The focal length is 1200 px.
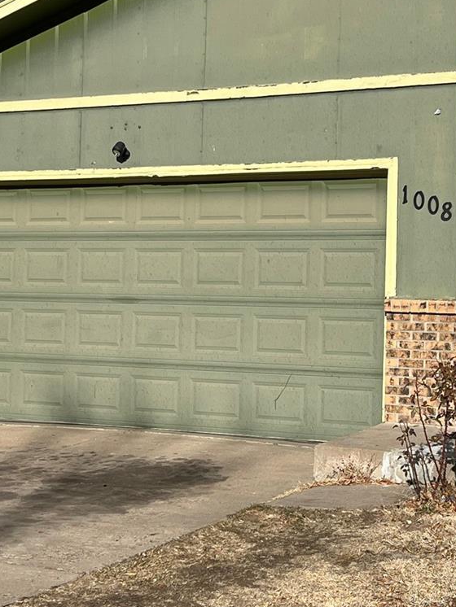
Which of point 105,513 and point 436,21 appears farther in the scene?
point 436,21

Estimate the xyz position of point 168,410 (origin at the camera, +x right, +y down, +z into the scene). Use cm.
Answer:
(-61, 110, 1241)

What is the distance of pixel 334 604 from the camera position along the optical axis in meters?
5.95

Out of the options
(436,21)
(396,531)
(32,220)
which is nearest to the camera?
(396,531)

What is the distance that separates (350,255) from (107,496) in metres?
3.78

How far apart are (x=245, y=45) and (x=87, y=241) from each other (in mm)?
2734

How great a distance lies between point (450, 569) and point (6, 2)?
8619 mm

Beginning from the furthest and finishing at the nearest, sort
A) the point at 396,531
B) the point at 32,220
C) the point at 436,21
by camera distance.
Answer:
the point at 32,220 → the point at 436,21 → the point at 396,531

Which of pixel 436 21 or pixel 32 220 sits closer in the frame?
pixel 436 21

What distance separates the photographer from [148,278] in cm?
1256

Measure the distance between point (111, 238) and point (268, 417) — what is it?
2.62 meters

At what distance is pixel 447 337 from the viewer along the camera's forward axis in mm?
10768

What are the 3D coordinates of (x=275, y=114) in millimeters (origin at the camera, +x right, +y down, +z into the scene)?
(472, -1875, 11779)

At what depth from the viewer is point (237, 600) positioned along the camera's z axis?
6.10 m

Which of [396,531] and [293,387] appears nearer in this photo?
[396,531]

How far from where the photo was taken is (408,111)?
1111 cm

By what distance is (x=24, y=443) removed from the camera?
1158cm

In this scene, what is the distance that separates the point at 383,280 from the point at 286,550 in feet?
15.5

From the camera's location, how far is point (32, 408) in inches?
517

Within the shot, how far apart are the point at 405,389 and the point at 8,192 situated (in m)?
5.17

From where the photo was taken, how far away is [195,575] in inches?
261

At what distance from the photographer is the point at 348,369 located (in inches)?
453

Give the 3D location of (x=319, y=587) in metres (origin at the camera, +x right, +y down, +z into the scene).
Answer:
(0.47, 1.47, 6.26)
